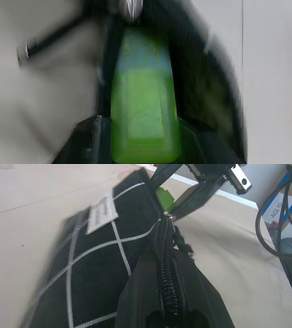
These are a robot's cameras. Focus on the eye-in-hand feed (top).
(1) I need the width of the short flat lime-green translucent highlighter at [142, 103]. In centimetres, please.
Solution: For the short flat lime-green translucent highlighter at [142, 103], the width is 2.4 centimetres.
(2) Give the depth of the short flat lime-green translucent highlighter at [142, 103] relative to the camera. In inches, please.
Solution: The camera is separated from the short flat lime-green translucent highlighter at [142, 103] by 3.6 inches.
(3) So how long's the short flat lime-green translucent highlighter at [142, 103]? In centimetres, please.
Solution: Along its longest axis, the short flat lime-green translucent highlighter at [142, 103] measures 5.4 centimetres.
